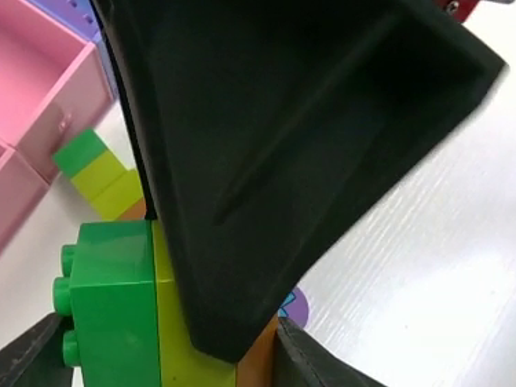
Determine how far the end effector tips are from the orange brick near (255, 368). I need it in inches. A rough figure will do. 1 in.
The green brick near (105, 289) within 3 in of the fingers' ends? yes
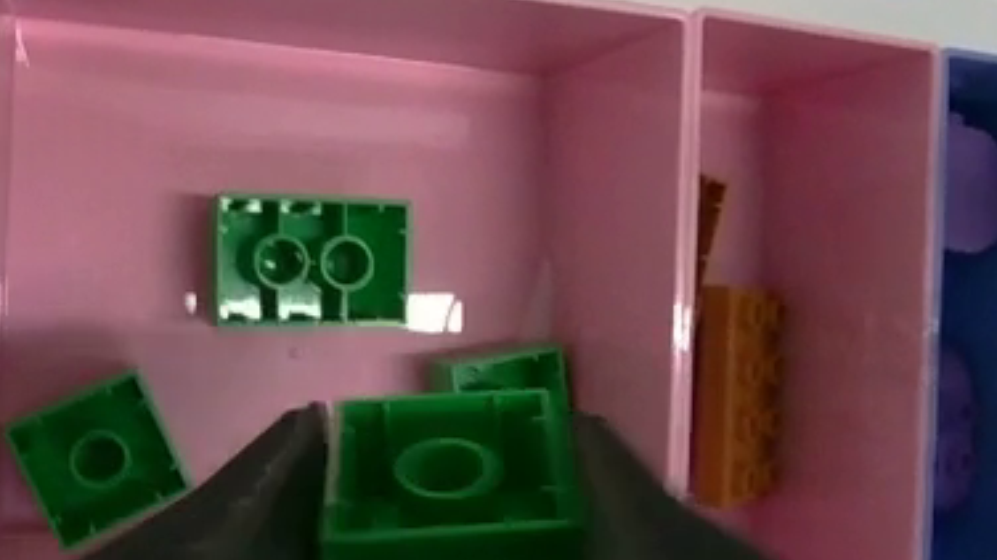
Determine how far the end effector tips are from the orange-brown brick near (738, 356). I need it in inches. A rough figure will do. 7 in.
